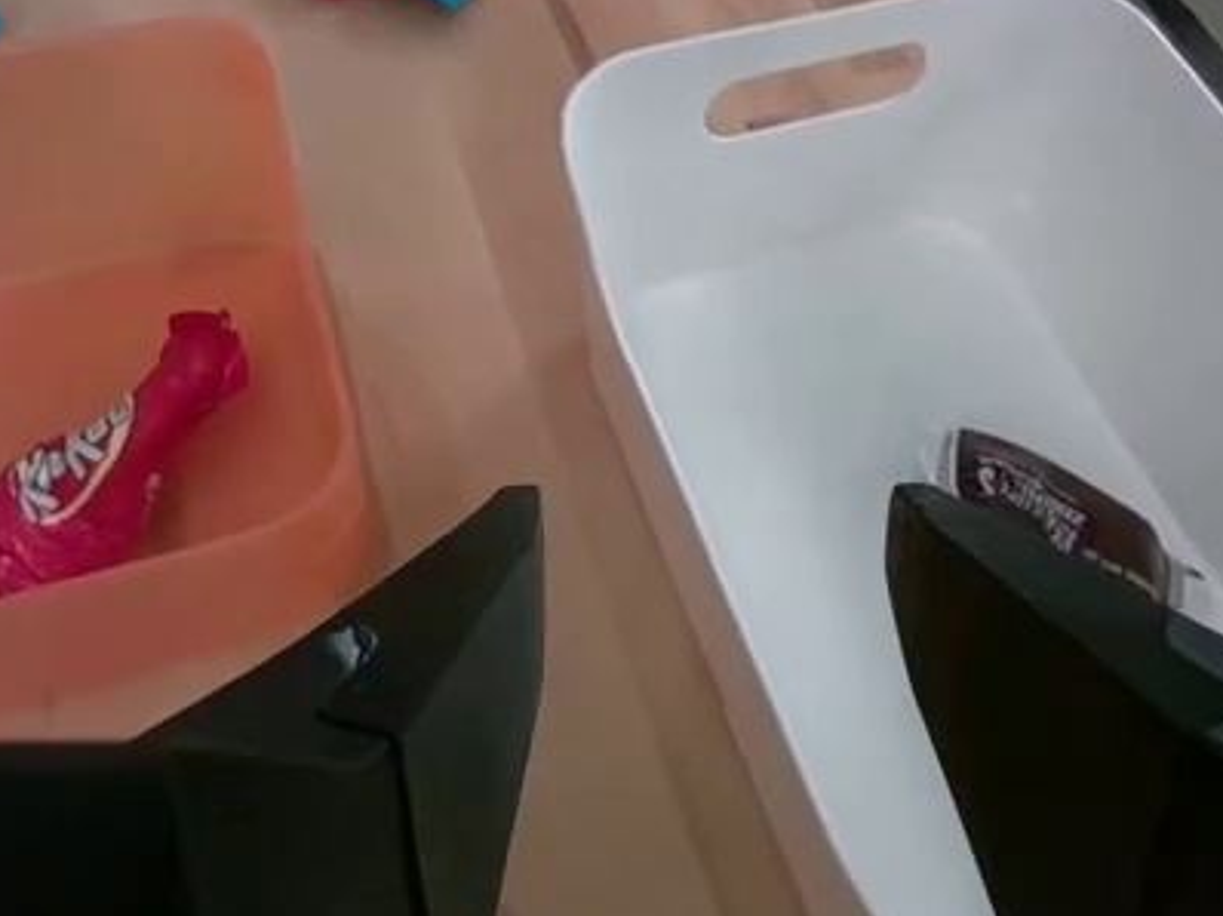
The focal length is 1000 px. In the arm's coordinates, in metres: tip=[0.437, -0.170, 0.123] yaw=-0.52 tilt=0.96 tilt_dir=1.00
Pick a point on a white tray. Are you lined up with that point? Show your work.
White tray: pixel (1116, 407)
Spot straight below the gripper: (663, 779)
Error right in the picture ~ 0.117 m
Error up in the picture ~ 0.090 m
Picture right, in the arm's axes = (cos(yaw), sin(yaw)) = (cos(-0.52), sin(-0.52)) = (0.868, -0.497)
Picture up, in the arm's axes = (-sin(yaw), cos(yaw)) = (0.497, 0.868)
Move = error right * picture right + error up * picture up = 0.117 * (0.868, -0.497) + 0.090 * (0.497, 0.868) = (0.146, 0.020) m
New position = tip + move = (0.437, -0.170) + (0.146, 0.020) = (0.583, -0.150) m
Distance to move = sqrt(0.146**2 + 0.020**2) = 0.147 m
Lined up (within 0.02 m)? 0.147 >= 0.02, so no
